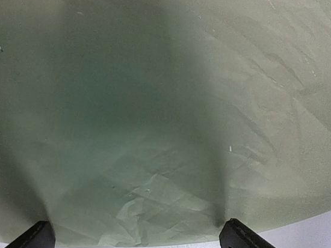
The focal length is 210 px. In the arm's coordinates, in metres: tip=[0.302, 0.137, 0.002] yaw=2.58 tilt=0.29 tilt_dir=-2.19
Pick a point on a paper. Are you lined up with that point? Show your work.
Paper: pixel (141, 106)
Spot straight below the gripper: (140, 225)
Error right in the picture: about 0.000 m
Error up in the picture: about 0.062 m
Picture right, in the arm's axes = (cos(yaw), sin(yaw)) = (cos(2.58), sin(2.58)) = (-0.846, 0.533)
Picture up, in the arm's axes = (-sin(yaw), cos(yaw)) = (-0.533, -0.846)
Move = error right * picture right + error up * picture up = 0.000 * (-0.846, 0.533) + 0.062 * (-0.533, -0.846) = (-0.033, -0.052) m
Goal = tip + move = (0.302, 0.137) + (-0.033, -0.052) = (0.269, 0.085) m
Length of the move = sqrt((-0.033)^2 + (-0.052)^2) = 0.062 m
Lined up (within 0.02 m)? 0.062 >= 0.02, so no
